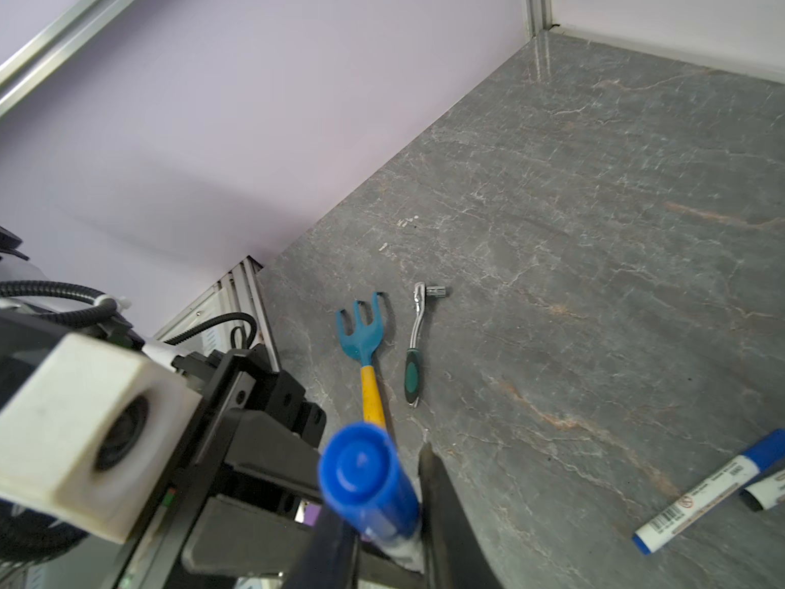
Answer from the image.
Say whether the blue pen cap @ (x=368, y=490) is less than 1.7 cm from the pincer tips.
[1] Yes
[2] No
2
